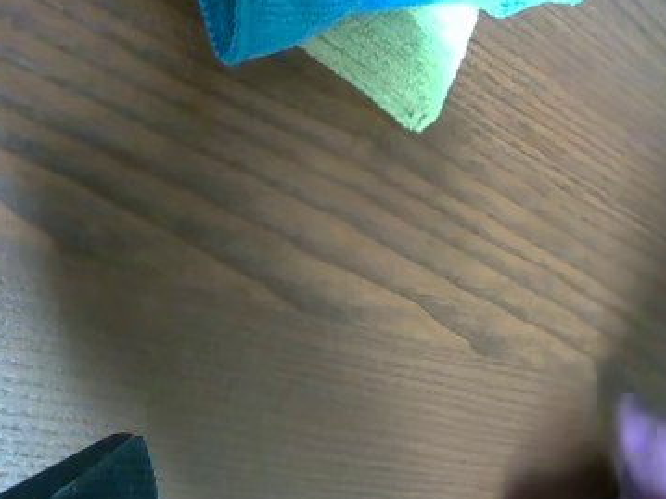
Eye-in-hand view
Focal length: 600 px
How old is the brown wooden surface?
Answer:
Can't tell from the photo.
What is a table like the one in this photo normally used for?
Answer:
It is used for putting things on, such as when eating or working.
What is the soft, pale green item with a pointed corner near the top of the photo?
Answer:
It is a fuzzy cloth, like a small towel.
how far is the spot seen at <663, 473> from point <279, 453> in real life
[centimeters] A rough figure will do.
Answer:
23
